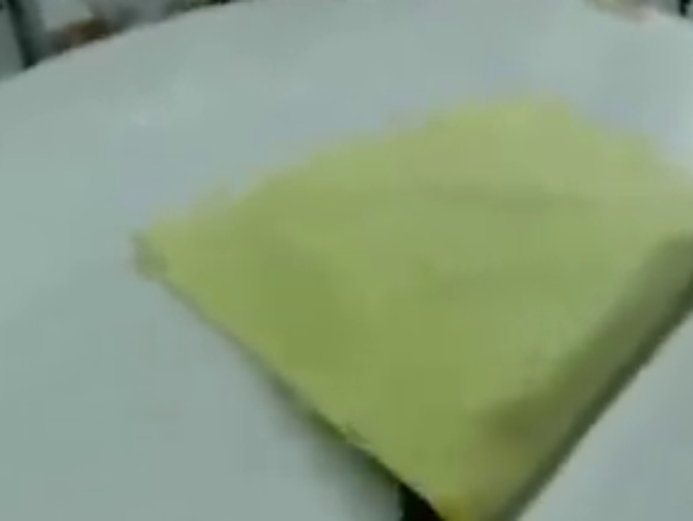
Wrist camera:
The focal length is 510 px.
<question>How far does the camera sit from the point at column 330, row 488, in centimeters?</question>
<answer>15.6 centimeters</answer>
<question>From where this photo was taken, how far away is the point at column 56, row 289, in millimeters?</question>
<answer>250 millimeters</answer>
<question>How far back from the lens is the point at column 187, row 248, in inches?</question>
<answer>10.4 inches</answer>
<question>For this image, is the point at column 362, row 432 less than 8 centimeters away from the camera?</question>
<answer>no</answer>
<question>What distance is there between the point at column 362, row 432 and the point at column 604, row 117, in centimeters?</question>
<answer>41.0 centimeters</answer>
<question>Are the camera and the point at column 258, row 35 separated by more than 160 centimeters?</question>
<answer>no</answer>
